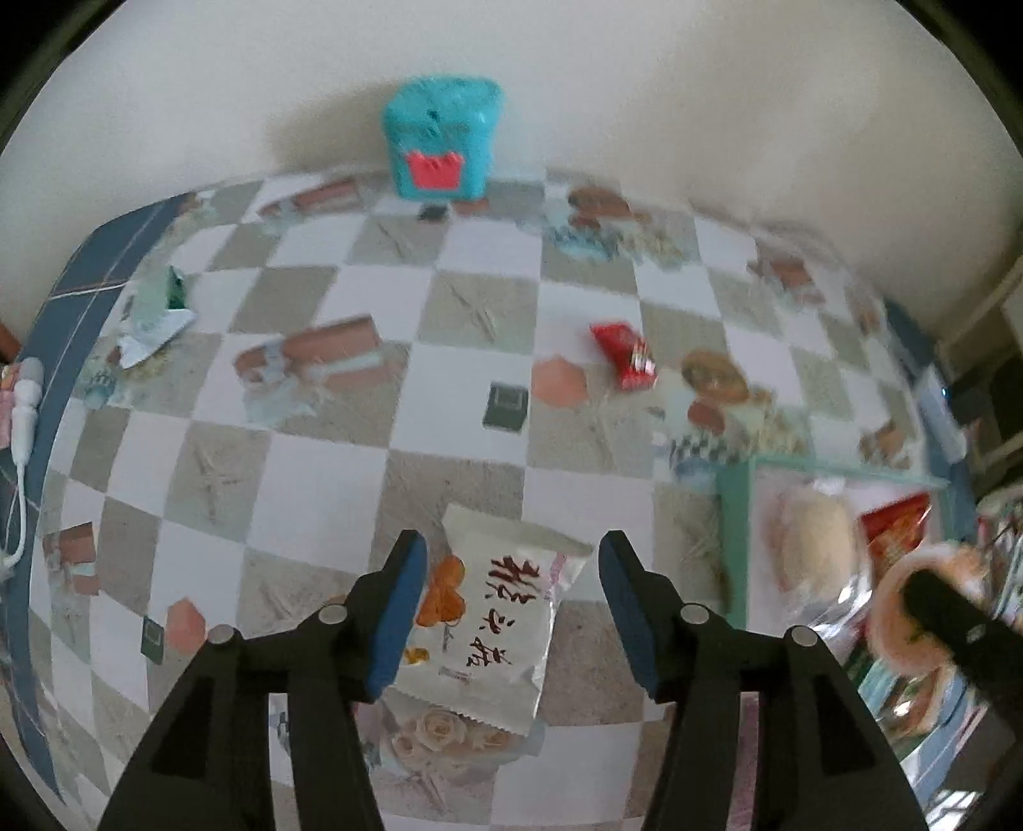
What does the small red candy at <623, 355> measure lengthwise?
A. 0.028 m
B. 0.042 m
B
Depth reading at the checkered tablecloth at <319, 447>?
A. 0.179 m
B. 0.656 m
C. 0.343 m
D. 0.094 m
A
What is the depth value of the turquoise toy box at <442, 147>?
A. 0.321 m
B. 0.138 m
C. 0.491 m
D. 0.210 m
D
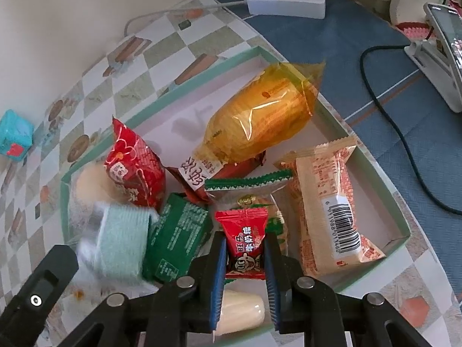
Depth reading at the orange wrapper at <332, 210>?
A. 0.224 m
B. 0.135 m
B
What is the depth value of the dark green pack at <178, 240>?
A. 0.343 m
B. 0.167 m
B
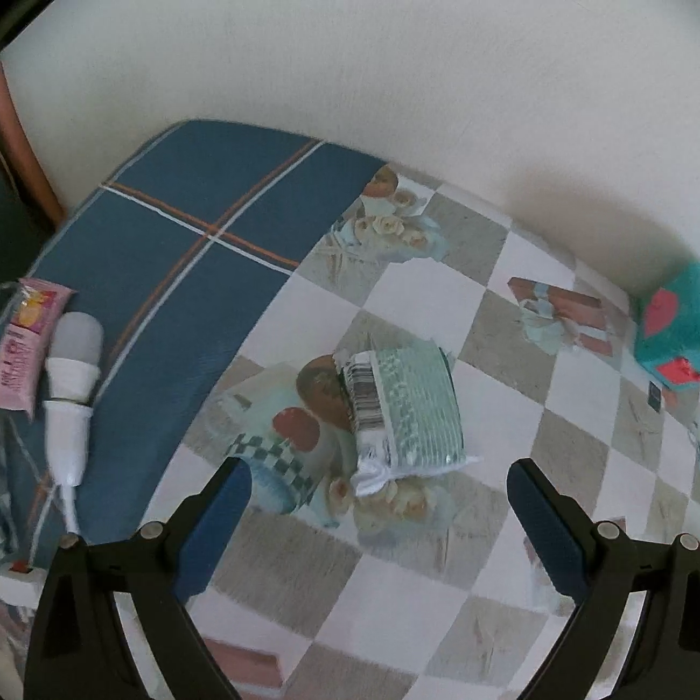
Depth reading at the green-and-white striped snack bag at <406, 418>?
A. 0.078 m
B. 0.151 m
B
